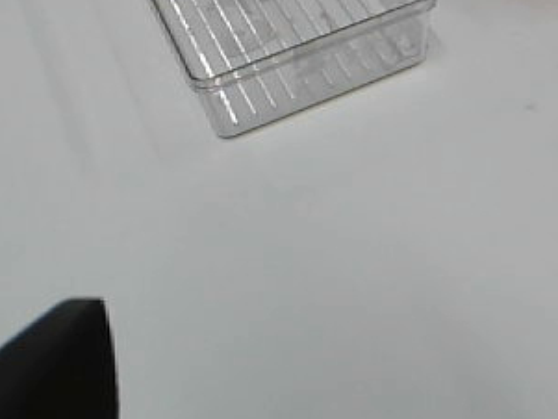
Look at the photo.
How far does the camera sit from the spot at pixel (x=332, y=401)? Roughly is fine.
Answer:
Looks like 39 centimetres.
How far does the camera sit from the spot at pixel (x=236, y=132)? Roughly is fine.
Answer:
Looks like 48 centimetres.
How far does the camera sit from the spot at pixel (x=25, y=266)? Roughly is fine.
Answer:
Looks like 45 centimetres.
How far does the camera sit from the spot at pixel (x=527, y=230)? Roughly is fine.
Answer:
Looks like 42 centimetres.
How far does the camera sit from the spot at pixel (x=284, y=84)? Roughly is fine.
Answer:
Looks like 47 centimetres.
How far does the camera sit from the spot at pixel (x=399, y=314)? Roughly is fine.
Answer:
Looks like 40 centimetres.
